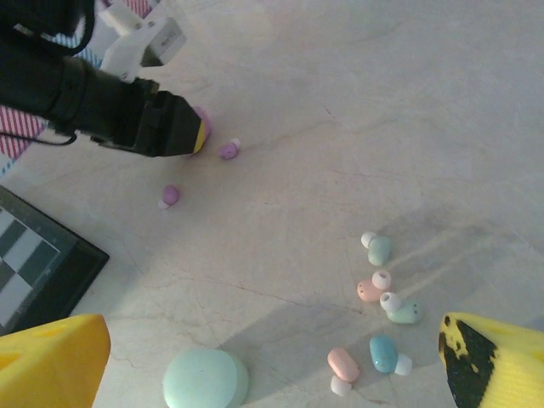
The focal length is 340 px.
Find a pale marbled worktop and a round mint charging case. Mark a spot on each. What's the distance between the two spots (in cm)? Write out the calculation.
Pale marbled worktop: pixel (357, 102), depth ~ 33.0 cm
Round mint charging case: pixel (204, 380), depth ~ 22.6 cm
Difference across the image ~ 25.8 cm
Depth difference = 33.0 - 22.6 = 10.4 cm
Total distance = sqrt(difference across the image**2 + depth difference**2) = sqrt(25.8**2 + 10.4**2) = 27.8 cm
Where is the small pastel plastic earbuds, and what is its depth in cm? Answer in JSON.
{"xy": [379, 250], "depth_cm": 24.0}
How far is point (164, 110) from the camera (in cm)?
29.9
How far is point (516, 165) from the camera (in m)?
0.239
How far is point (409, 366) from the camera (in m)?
0.202
